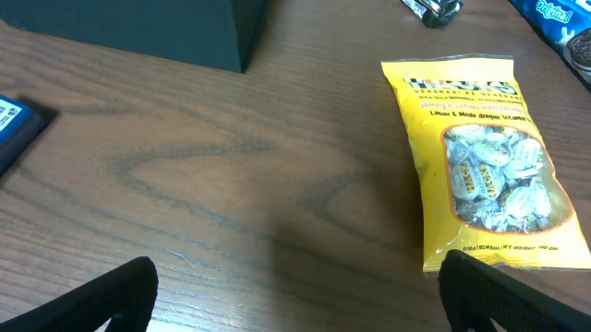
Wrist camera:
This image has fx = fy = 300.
Measured sideways from the fingers, the position of the Oreo packet at column 559, row 17 is 0.233 metres right.
Lining my fingers up with the yellow snack bag at column 500, row 213 takes a sideways move of 0.131 metres right.
Pointing the TCP at the Oreo packet at column 559, row 17 means moving it in the image up.
The along-axis distance from the fingertips to the Oreo packet at column 559, row 17 works out to 0.221 metres.
Moving straight along its axis, the tool tip reaches the level of the yellow snack bag at column 500, row 213 after 0.087 metres.
